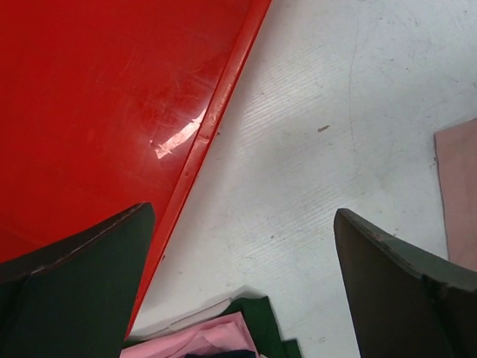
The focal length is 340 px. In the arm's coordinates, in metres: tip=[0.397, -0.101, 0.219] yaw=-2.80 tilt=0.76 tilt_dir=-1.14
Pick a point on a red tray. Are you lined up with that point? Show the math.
Red tray: pixel (109, 62)
Spot straight below the gripper: (268, 167)
Error right in the picture ≈ -0.160 m
Error up in the picture ≈ 0.102 m
Picture right, in the arm's axes = (cos(yaw), sin(yaw)) = (cos(-2.80), sin(-2.80)) = (-0.942, -0.335)
Picture up, in the arm's axes = (-sin(yaw), cos(yaw)) = (0.335, -0.942)
Move = error right · picture right + error up · picture up = -0.160 · (-0.942, -0.335) + 0.102 · (0.335, -0.942) = (0.185, -0.042) m
New position = tip + move = (0.397, -0.101) + (0.185, -0.042) = (0.582, -0.143) m
Distance to move = √(0.185² + (-0.042)²) = 0.190 m
Lined up (within 0.02 m)? 0.190 ≥ 0.02, so no
